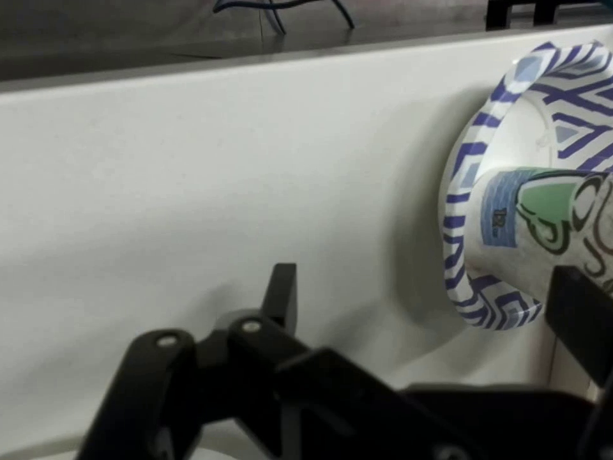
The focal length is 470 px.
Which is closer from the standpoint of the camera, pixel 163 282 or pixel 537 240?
pixel 163 282

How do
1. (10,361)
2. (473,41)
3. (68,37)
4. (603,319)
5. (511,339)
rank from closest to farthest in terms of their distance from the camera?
(603,319) < (10,361) < (473,41) < (511,339) < (68,37)

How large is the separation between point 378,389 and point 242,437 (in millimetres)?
153

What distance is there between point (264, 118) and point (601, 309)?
125mm

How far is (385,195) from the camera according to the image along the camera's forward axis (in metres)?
0.216

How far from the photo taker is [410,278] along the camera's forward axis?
0.244 meters

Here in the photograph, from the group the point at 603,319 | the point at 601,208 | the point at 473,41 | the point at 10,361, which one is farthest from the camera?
the point at 473,41

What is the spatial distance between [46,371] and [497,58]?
0.232 meters

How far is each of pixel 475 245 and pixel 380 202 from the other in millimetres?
61

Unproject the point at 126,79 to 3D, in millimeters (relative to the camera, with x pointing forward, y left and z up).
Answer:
(148, 55, 46)

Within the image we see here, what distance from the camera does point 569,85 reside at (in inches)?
9.17

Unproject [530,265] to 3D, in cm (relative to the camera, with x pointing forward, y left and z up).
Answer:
(21.0, -10.3, -1.6)

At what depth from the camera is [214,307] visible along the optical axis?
188 millimetres

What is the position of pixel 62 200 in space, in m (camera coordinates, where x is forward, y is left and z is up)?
(0.148, 0.074, 0.009)

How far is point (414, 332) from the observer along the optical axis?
259 millimetres

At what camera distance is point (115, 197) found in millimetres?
155

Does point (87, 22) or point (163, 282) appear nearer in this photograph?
point (163, 282)

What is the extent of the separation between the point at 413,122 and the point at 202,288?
0.385ft

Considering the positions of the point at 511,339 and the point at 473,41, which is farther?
the point at 511,339

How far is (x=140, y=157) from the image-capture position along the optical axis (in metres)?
0.155

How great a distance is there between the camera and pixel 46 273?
152mm

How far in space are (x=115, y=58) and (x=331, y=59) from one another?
828mm

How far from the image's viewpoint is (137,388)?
0.094m
